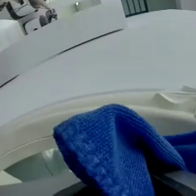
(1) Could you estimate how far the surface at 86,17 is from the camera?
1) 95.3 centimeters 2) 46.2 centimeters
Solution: 1) 95.3 centimeters
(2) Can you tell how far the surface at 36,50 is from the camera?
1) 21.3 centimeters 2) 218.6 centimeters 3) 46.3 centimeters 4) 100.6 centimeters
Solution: 4) 100.6 centimeters
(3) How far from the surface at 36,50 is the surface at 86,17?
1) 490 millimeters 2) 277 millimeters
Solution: 1) 490 millimeters
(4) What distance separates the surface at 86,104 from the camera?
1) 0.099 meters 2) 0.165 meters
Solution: 2) 0.165 meters
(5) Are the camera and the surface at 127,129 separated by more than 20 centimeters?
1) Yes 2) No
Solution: 2) No
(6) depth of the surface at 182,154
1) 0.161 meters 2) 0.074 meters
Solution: 2) 0.074 meters
